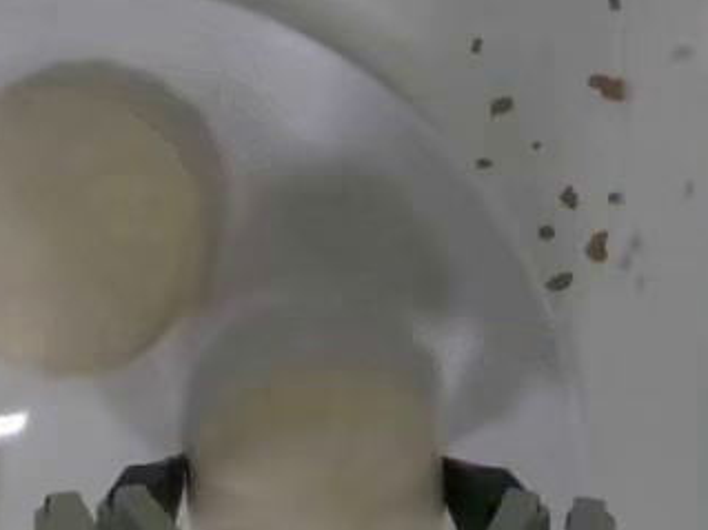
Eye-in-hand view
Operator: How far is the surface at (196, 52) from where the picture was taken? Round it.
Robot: 21 centimetres
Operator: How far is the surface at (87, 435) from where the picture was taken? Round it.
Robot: 22 centimetres
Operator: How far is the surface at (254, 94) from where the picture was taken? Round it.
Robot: 22 centimetres
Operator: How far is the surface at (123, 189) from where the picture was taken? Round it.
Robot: 20 centimetres
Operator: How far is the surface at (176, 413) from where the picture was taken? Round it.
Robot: 24 centimetres
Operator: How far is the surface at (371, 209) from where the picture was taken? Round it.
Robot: 23 centimetres
